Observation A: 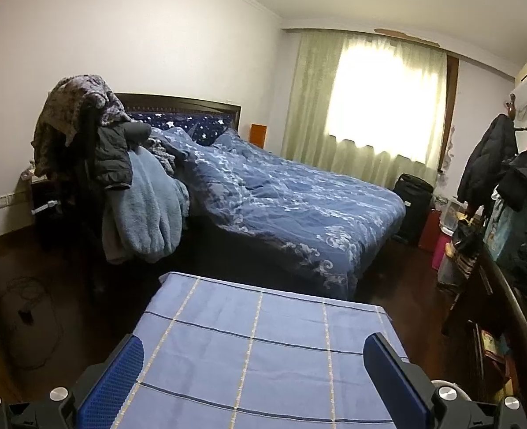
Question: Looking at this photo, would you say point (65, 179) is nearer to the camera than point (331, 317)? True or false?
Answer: False

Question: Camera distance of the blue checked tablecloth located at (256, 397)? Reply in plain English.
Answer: Close to 13.7 in.

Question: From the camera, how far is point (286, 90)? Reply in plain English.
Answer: Depth: 140.3 in.

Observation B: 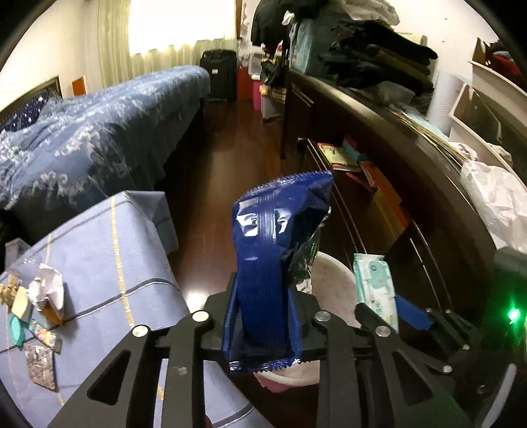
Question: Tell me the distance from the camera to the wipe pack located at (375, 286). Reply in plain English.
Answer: About 6.5 in.

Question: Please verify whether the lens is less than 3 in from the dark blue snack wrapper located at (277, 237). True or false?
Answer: False

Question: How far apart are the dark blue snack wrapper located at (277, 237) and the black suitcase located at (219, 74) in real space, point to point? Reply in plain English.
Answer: Close to 102.0 in.

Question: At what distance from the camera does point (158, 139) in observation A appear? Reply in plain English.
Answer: I'd estimate 42.5 in.

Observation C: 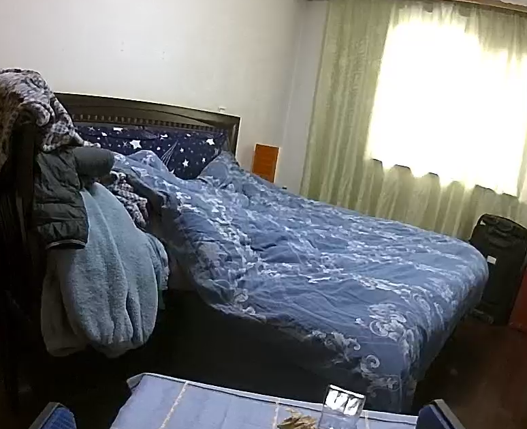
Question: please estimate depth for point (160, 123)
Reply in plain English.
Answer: Roughly 107.4 in.

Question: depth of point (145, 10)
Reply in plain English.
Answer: Roughly 98.6 in from the viewpoint.

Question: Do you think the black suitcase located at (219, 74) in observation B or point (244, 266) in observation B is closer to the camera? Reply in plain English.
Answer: Point (244, 266) in observation B, by the look of it.

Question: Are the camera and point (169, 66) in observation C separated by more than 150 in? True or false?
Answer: False

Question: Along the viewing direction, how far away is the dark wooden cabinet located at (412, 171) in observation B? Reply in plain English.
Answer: Depth: 9.8 in.

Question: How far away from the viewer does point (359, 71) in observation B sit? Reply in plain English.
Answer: That's 13.4 in.

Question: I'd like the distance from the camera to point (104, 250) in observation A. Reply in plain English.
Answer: 29.6 in, roughly.

